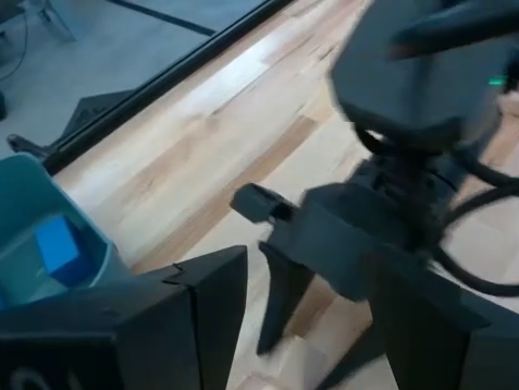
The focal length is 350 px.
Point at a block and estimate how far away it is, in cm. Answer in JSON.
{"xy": [69, 266], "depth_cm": 31.3}
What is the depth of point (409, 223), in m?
0.200
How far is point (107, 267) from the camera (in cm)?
24.7
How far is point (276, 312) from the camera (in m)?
0.250
